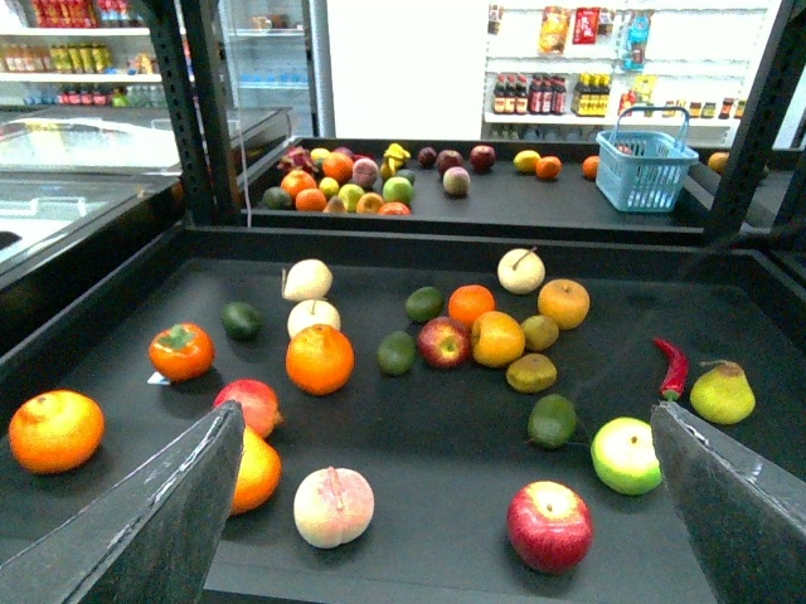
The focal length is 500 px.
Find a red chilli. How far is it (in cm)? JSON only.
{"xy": [674, 365], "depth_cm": 80.3}
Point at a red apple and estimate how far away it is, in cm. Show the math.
Location: (550, 524)
Edge pixels: (535, 569), (563, 484)
Size in the image = √((563 - 535)² + (569 - 484)²) = 89 px
Actual size ≈ 8.8 cm
Depth = focal length · actual size / size in the image = 500 · 8.8 / 89 = 49.4 cm
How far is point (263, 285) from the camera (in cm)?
104.8
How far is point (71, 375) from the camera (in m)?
0.780
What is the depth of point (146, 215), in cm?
111.2
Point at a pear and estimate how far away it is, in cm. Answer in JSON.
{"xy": [720, 391], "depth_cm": 69.5}
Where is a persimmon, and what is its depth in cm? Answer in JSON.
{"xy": [183, 351], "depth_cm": 73.3}
